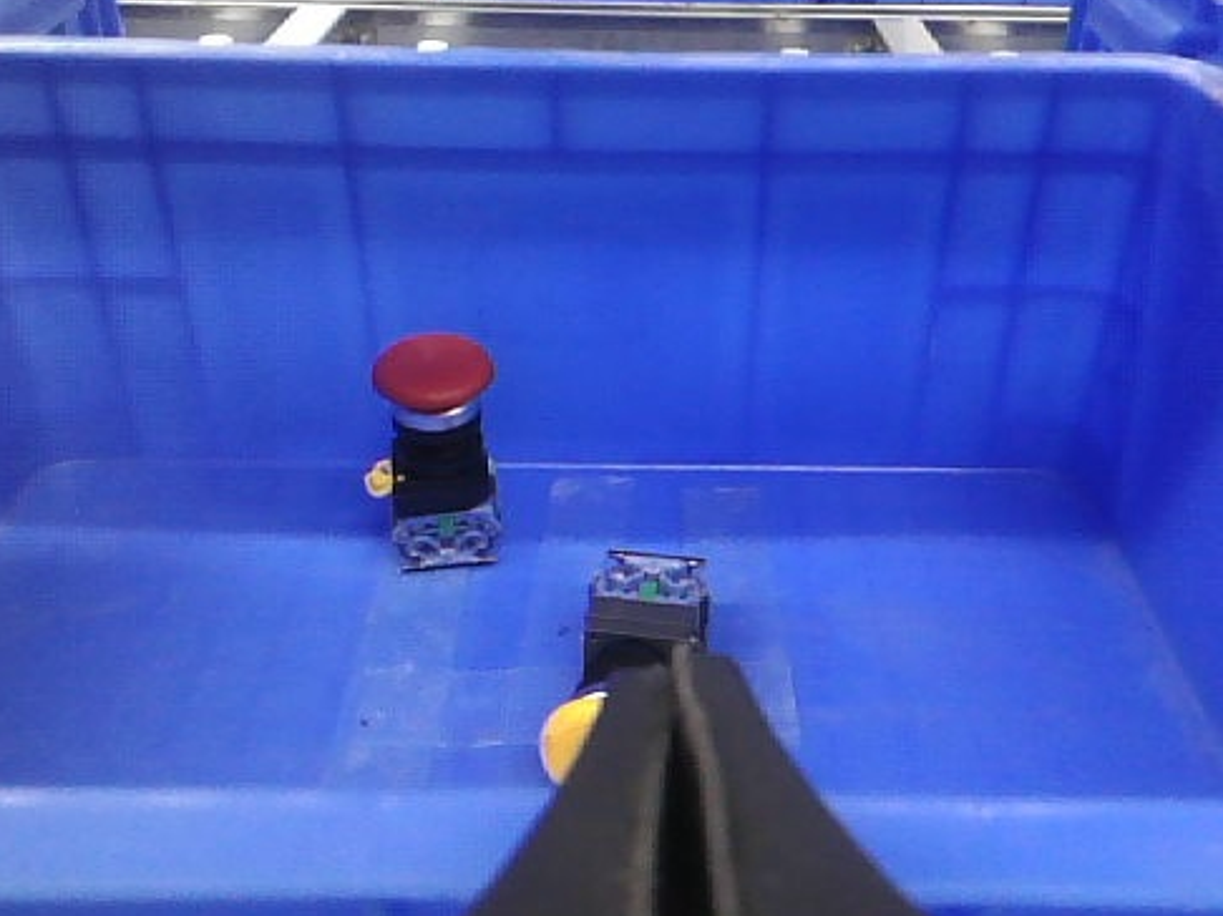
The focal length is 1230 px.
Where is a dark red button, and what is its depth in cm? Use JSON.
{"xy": [434, 371], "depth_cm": 36.5}
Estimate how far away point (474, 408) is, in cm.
37.0
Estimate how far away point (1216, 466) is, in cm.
35.7
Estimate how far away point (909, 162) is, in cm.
38.8
